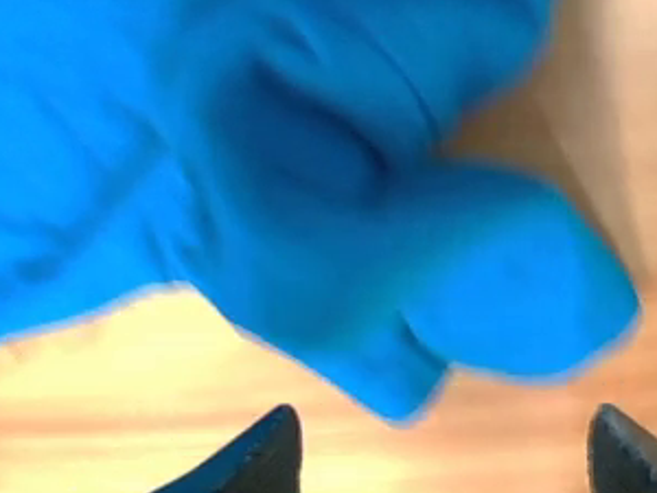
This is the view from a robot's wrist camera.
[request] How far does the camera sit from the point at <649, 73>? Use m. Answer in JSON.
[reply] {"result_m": 0.195}
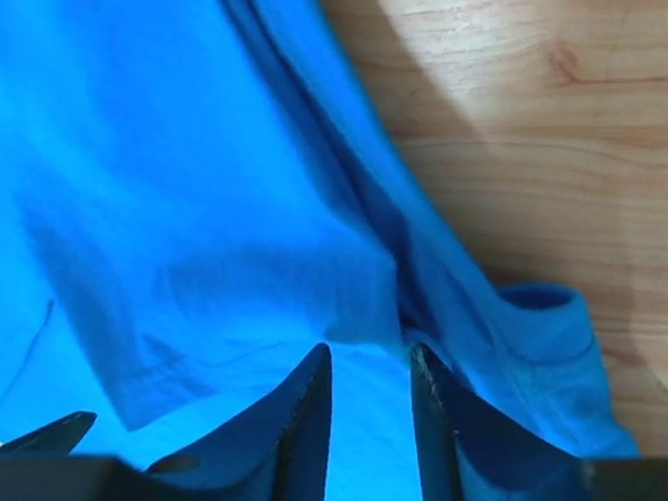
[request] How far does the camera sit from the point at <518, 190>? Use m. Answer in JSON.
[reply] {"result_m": 0.125}
